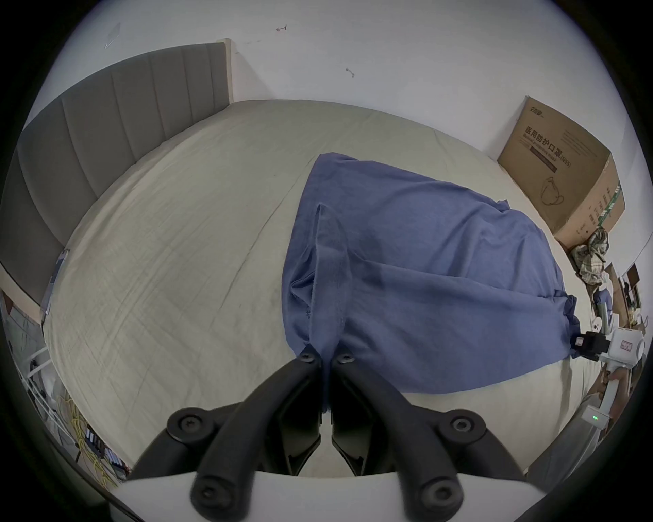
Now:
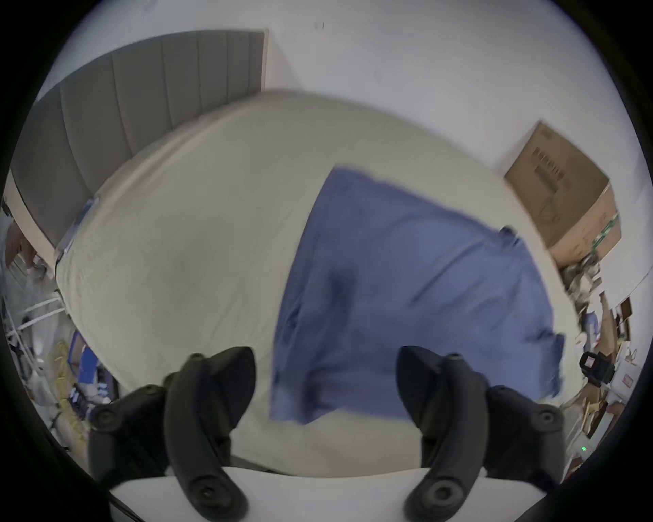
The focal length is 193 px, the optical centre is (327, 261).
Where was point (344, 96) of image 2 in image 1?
[317, 94]
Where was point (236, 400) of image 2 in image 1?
on the gripper
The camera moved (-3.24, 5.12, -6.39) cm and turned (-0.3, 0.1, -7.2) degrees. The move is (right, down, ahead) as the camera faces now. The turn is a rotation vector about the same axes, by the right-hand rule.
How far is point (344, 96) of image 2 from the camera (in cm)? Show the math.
Match in image 1: (317, 94)
Lens distortion: too large to triangulate
Depth by eye: about 74.3 cm
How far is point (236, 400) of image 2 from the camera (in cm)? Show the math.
Match in image 1: it moves with the camera, so can't triangulate
Depth by eye: about 7.0 cm
